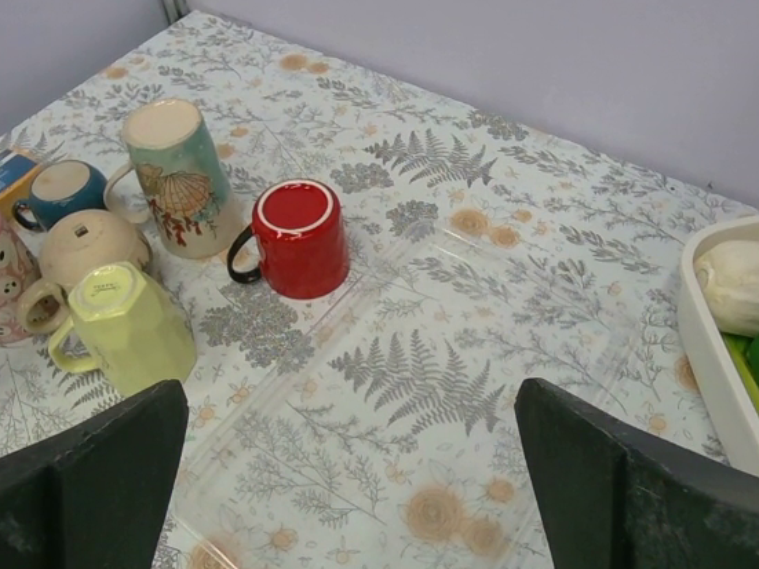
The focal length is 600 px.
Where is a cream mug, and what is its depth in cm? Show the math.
Location: (91, 241)
Edges: (18, 300), (134, 226)
Size in pixels = sqrt((134 - 18)^2 + (300 - 226)^2) = 138 px
Physical size ≈ 12.9 cm
Depth = focal length * physical size / size in pixels = 600 * 12.9 / 138 = 56.1 cm
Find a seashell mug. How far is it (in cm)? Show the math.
Location: (192, 204)
Edges: (134, 112), (193, 258)
Size in pixels = sqrt((193 - 134)^2 + (258 - 112)^2) = 157 px
Physical size ≈ 15.1 cm
Depth = focal length * physical size / size in pixels = 600 * 15.1 / 157 = 57.7 cm
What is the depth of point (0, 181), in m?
0.679
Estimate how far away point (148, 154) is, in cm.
53.3
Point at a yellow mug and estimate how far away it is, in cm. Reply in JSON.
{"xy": [127, 321], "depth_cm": 46.4}
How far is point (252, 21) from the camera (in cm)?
89.1
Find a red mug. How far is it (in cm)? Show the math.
Location: (298, 225)
Edges: (288, 181), (288, 296)
Size in pixels = 296 - 181 = 115 px
Physical size ≈ 11.0 cm
Depth = focal length * physical size / size in pixels = 600 * 11.0 / 115 = 57.4 cm
